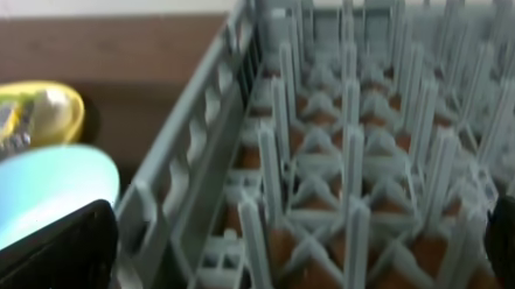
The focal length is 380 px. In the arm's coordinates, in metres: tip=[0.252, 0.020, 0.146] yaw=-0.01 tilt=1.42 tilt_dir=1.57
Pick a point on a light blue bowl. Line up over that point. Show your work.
Light blue bowl: at (54, 178)
Spot straight below the gripper: below the image
Gap right in the image: about -0.192 m
Gap up in the image: about 0.140 m
Image right, in the arm's axes = (cos(yaw), sin(yaw)) = (cos(-0.01), sin(-0.01)) = (1.000, -0.010)
Image up, in the arm's axes = (-sin(yaw), cos(yaw)) = (0.010, 1.000)
Move = gap right * image right + gap up * image up = -0.192 * (1.000, -0.010) + 0.140 * (0.010, 1.000) = (-0.191, 0.142) m
Target = tip + move = (0.252, 0.020) + (-0.191, 0.142) = (0.061, 0.162) m
Distance to move = sqrt((-0.191)^2 + 0.142^2) = 0.238 m
Lined up to begin with (within 0.02 m)? 0.238 >= 0.02, so no
